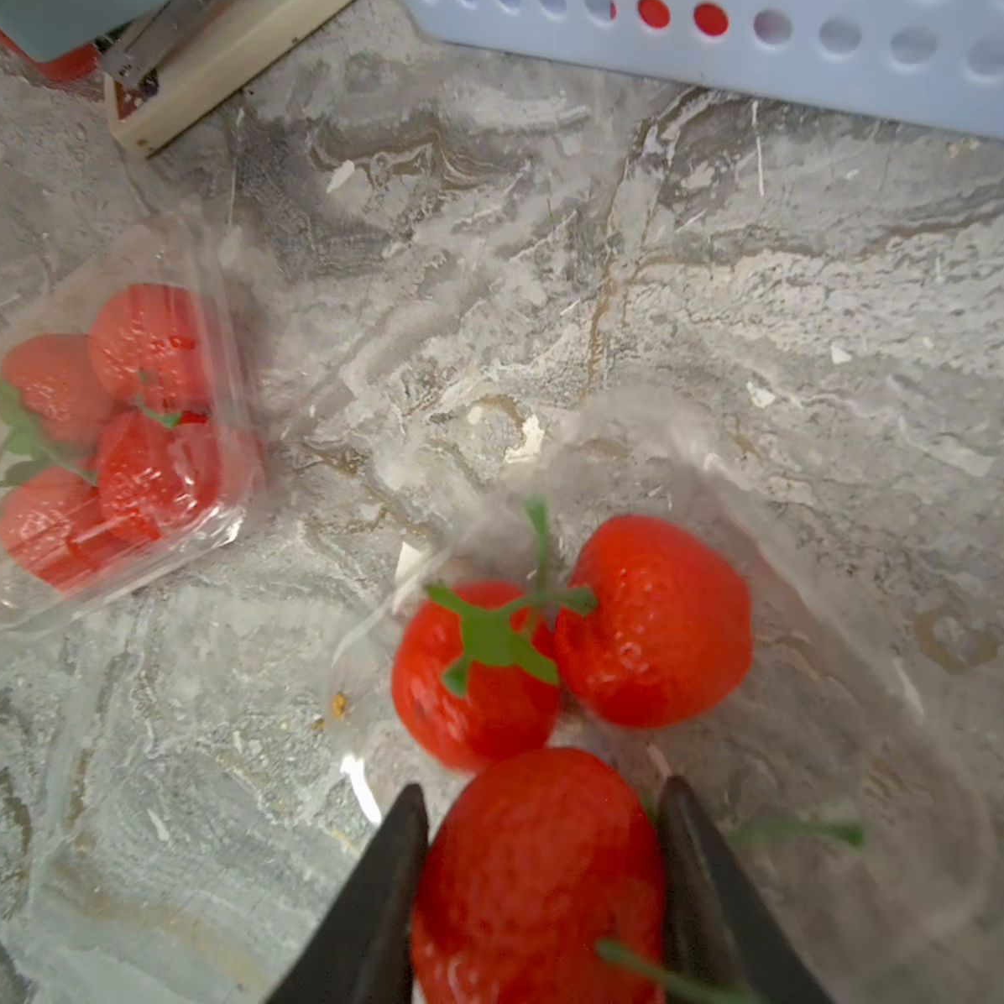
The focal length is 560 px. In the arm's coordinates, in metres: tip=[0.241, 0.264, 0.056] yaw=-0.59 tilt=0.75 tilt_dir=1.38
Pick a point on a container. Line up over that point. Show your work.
Container: pixel (812, 743)
Spot straight below the gripper: (551, 815)
Gap right in the image ~ 0.044 m
Gap up in the image ~ 0.006 m
Image right, in the arm's axes = (cos(yaw), sin(yaw)) = (cos(-0.59), sin(-0.59)) = (0.831, -0.556)
Image up, in the arm's axes = (-sin(yaw), cos(yaw)) = (0.556, 0.831)
Move = gap right * image right + gap up * image up = 0.044 * (0.831, -0.556) + 0.006 * (0.556, 0.831) = (0.040, -0.019) m
New position = tip + move = (0.241, 0.264) + (0.040, -0.019) = (0.281, 0.245) m
Distance to move = sqrt(0.040**2 + (-0.019)**2) = 0.044 m
Already lined up (within 0.02 m)? 0.044 >= 0.02, so no
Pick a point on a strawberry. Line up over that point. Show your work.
Strawberry: pixel (543, 869)
Spot straight below the gripper: (551, 815)
Gap right in the image ~ 0.004 m
Gap up in the image ~ -0.002 m
Image right, in the arm's axes = (cos(yaw), sin(yaw)) = (cos(-0.59), sin(-0.59)) = (0.831, -0.556)
Image up, in the arm's axes = (-sin(yaw), cos(yaw)) = (0.556, 0.831)
Move = gap right * image right + gap up * image up = 0.004 * (0.831, -0.556) + (-0.002) * (0.556, 0.831) = (0.002, -0.004) m
New position = tip + move = (0.241, 0.264) + (0.002, -0.004) = (0.243, 0.260) m
Distance to move = sqrt(0.002**2 + (-0.004)**2) = 0.004 m
Already lined up (within 0.02 m)? 0.004 < 0.02, so yes
